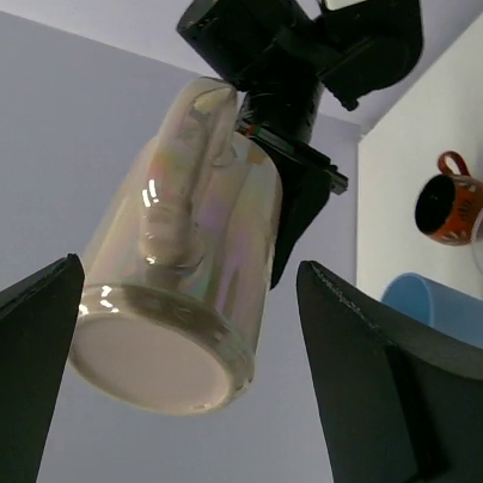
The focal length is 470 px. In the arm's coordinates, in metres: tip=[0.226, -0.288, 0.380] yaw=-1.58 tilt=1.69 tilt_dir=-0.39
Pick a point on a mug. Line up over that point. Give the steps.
Mug: at (185, 273)
Spot straight below the gripper: right of the image
Error right in the image ≈ -0.011 m
Error up in the image ≈ 0.015 m
Image right, in the arm's axes = (cos(yaw), sin(yaw)) = (cos(-1.58), sin(-1.58)) = (-0.009, -1.000)
Image up, in the arm's axes = (-sin(yaw), cos(yaw)) = (1.000, -0.009)
Move = error right × image right + error up × image up = -0.011 × (-0.009, -1.000) + 0.015 × (1.000, -0.009) = (0.015, 0.011) m
Target = tip + move = (0.226, -0.288) + (0.015, 0.011) = (0.241, -0.277) m
Length of the move = √(0.015² + 0.011²) = 0.019 m
Lined up before moving (within 0.02 m)? 0.019 < 0.02, so yes
